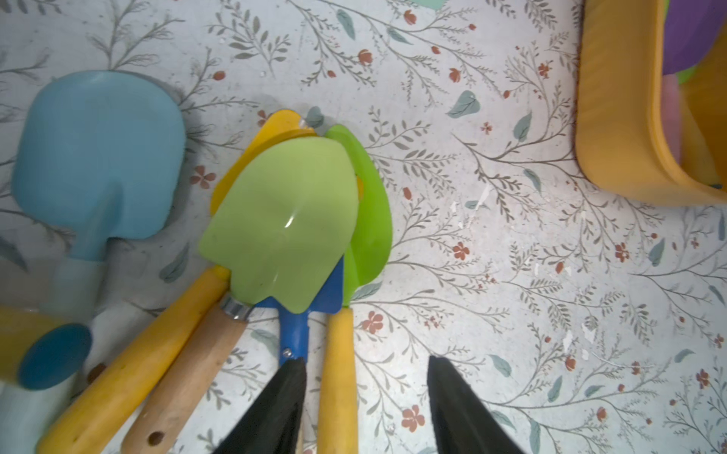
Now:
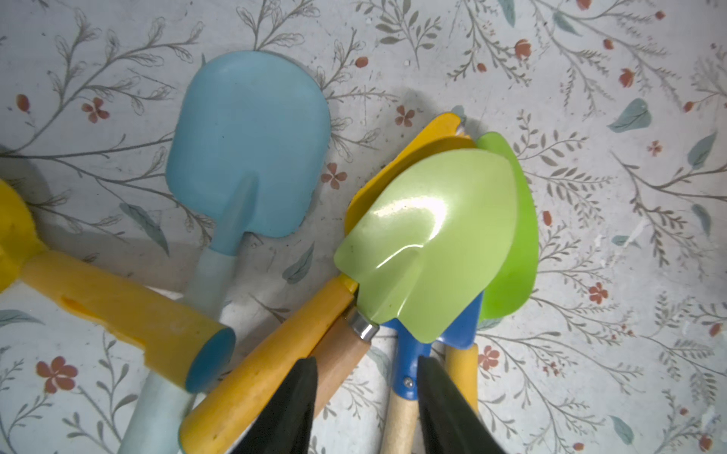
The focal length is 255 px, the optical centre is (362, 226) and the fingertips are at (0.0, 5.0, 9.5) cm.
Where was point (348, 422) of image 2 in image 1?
[243, 408]
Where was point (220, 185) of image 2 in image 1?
[79, 197]
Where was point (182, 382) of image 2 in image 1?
[15, 379]
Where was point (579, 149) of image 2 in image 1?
[425, 134]
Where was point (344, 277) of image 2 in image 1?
[216, 267]
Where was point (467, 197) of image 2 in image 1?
[311, 178]
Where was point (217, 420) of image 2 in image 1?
[78, 421]
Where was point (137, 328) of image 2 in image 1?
out of view
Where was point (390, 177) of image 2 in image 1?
[239, 169]
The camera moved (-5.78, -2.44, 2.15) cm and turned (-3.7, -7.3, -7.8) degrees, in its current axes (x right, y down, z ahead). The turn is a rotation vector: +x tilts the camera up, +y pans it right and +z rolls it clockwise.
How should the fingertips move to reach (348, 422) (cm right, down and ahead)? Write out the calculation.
In image 1: (243, 408)
Lens distortion: small
With the camera's turn undone = (243, 408) rotated by (3.7, 7.3, 7.8) degrees = (264, 362)
Shift in x = 264 − 348 = -84 px
Pixels from centre = 264 − 362 = -98 px
Depth = (focal length × move right − pixels from centre × move ahead) ÷ shift = (255 × (-5.78) − (-98) × 2.15) ÷ (-84) = (-1473.9 − (-210.7)) ÷ (-84) = -1263.2 ÷ (-84) = 15.0 cm
Right of the camera ≈ -0.8 cm
Down from the camera ≈ 10.8 cm
Offset = (right, down, depth) − fingertips = (-0.8, 10.8, 15.0) − (0.0, 5.0, 9.5) = (-0.8, 5.8, 5.5) cm
Between the fingers? no
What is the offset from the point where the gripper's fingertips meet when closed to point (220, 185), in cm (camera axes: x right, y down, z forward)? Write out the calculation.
In image 1: (79, 197)
Lens distortion: small
With the camera's turn undone = (79, 197) rotated by (3.7, 7.3, 7.8) degrees = (146, 152)
Shift in x = 146 − 220 = -74 px
Pixels from centre = 146 − 362 = -216 px
Depth = (focal length × move right − pixels from centre × move ahead) ÷ shift = (255 × (-5.78) − (-216) × 2.15) ÷ (-74) = (-1473.9 − (-464.4)) ÷ (-74) = -1009.5 ÷ (-74) = 13.6 cm
Right of the camera = (x − centre x) × depth ÷ focal length = (220 − 362) × 13.6 ÷ 255 = -7.6 cm
Down from the camera = (y − centre y) × depth ÷ focal length = (185 − 226) × 13.6 ÷ 255 = -2.2 cm
Offset = (right, down, depth) − fingertips = (-7.6, -2.2, 13.6) − (0.0, 5.0, 9.5) = (-7.6, -7.2, 4.1) cm
Between the fingers? no
